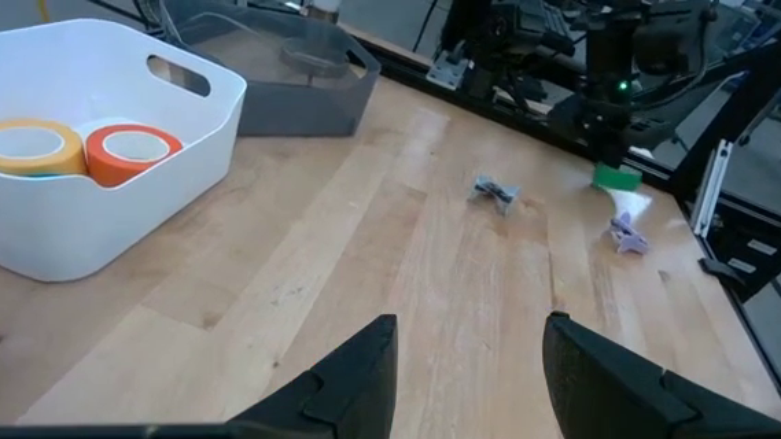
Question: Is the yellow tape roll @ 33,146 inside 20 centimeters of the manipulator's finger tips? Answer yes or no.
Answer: No

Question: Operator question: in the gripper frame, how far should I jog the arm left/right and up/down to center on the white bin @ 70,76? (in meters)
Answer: The gripper should go 0.288 meters to the left and 0.067 meters up.

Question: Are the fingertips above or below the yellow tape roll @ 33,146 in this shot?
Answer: The fingertips appear below the yellow tape roll @ 33,146 in the shot.

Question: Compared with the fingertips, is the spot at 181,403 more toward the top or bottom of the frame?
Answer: The spot at 181,403 is closer to the bottom edge than the fingertips.

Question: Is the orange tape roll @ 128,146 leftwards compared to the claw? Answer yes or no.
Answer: Yes

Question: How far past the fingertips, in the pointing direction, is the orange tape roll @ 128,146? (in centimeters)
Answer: Something like 23.3 centimeters.

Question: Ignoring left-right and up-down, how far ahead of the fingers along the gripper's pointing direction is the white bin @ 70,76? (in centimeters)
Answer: Close to 27.0 centimeters.

